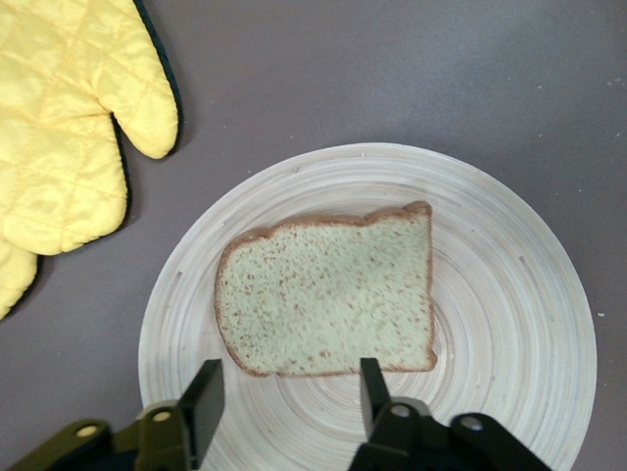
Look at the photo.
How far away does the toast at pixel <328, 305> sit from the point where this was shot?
Approx. 25.7 cm
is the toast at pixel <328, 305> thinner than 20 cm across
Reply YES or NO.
YES
